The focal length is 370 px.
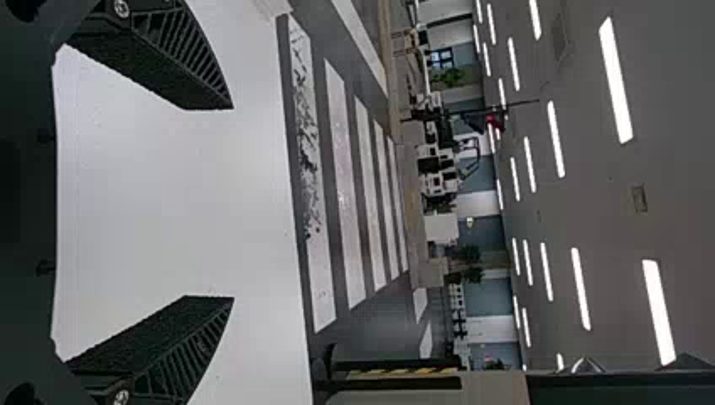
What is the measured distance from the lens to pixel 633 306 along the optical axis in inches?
153.92

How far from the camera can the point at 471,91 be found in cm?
1173.7

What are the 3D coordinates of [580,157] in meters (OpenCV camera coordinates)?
(2.970, -0.590, 4.967)

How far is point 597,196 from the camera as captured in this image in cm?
454.1

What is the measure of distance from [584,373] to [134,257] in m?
1.52

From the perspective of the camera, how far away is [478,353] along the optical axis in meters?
12.27

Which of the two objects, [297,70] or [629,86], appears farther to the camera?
[629,86]

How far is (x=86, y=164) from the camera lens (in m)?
0.27

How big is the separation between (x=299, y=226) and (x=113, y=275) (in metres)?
2.10

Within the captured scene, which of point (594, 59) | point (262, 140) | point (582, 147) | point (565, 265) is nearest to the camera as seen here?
point (262, 140)

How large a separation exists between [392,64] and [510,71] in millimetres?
3849

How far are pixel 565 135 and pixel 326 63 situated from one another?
4.04 meters

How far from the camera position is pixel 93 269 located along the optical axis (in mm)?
269

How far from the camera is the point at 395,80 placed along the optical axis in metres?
6.71

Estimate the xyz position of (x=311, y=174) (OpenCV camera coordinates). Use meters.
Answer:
(-0.380, -0.192, 2.674)

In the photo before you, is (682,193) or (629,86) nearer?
(682,193)

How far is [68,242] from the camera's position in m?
0.26

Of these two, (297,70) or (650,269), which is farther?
(650,269)

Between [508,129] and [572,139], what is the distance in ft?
16.30

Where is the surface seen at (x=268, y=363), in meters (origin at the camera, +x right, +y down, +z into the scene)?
(-0.121, 0.210, 0.470)

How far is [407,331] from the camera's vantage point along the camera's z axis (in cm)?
547.3

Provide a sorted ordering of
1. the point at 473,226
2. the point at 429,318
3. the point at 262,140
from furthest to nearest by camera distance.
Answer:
the point at 473,226
the point at 429,318
the point at 262,140

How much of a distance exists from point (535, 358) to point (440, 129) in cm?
708.9
